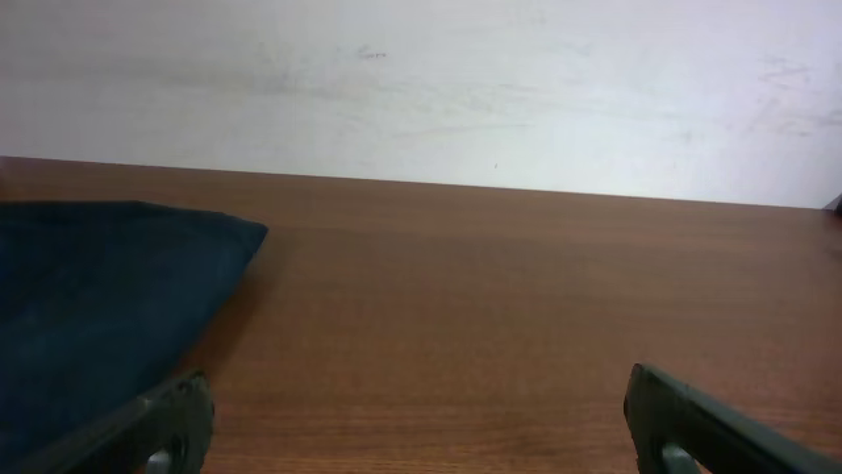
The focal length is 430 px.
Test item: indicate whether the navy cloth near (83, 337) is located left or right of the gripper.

Left.

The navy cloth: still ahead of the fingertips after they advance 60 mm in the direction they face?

Yes.

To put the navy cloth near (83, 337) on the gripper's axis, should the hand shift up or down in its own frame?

Down.

